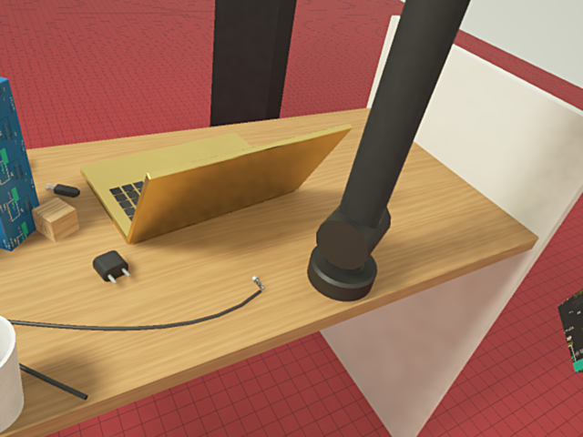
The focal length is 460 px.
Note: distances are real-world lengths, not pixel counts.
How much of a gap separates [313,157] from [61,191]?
388 millimetres

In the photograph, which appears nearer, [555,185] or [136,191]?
[136,191]

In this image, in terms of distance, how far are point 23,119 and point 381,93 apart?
2436 mm

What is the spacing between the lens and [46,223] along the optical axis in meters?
0.614

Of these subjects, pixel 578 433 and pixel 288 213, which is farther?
pixel 578 433

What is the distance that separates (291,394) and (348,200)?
40.30 inches

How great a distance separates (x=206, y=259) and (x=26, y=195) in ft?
0.816

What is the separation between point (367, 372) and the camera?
1394 millimetres

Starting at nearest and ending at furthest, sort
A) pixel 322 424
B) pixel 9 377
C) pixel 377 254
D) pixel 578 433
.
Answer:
pixel 9 377 < pixel 377 254 < pixel 322 424 < pixel 578 433

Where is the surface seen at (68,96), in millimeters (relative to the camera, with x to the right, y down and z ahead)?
(-1274, -696, 2621)

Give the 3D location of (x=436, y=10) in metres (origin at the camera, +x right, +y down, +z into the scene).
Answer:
(0.127, -0.182, 0.400)

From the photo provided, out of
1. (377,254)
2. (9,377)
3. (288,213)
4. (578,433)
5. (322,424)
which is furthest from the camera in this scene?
(578,433)

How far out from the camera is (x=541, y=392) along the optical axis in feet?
5.080

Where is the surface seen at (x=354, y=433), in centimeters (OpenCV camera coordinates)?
(18.5, 63.0, 134.0)

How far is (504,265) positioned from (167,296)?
0.645 m

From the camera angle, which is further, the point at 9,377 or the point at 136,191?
the point at 136,191

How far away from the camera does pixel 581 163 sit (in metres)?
0.723

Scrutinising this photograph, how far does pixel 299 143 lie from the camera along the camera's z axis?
0.605m

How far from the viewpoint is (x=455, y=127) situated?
0.920 meters

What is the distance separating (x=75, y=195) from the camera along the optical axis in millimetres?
702

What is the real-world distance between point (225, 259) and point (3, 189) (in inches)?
11.40

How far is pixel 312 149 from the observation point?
654 millimetres

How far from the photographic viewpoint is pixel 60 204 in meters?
0.633
